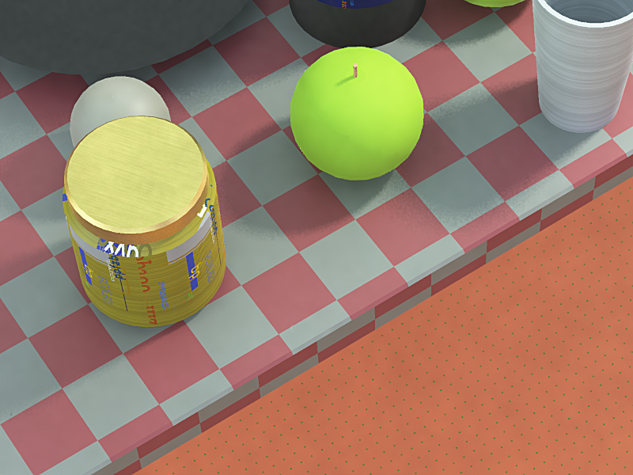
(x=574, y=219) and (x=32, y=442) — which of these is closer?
(x=32, y=442)

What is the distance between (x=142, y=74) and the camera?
1.287 m

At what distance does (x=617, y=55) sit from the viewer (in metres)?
1.180

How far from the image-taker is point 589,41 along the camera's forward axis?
1162 millimetres

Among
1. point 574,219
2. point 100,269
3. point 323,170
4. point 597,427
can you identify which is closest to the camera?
point 100,269

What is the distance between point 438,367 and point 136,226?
85.7cm

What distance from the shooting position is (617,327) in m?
1.942

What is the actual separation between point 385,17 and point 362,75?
0.307ft

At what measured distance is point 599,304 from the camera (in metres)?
1.956

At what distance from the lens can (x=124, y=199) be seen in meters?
1.114

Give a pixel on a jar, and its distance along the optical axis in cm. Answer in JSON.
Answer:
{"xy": [144, 221], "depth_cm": 110.6}

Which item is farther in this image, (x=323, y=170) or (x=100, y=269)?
(x=323, y=170)

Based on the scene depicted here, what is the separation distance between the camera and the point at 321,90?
118.9 cm

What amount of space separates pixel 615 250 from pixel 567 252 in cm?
4.6

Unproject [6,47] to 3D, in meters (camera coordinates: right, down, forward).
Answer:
(-0.191, -0.117, 1.275)

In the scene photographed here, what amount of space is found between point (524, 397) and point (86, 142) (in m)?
0.856

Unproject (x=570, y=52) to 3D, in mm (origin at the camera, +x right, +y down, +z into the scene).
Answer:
(145, -105, 1176)

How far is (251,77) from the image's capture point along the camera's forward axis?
50.48 inches
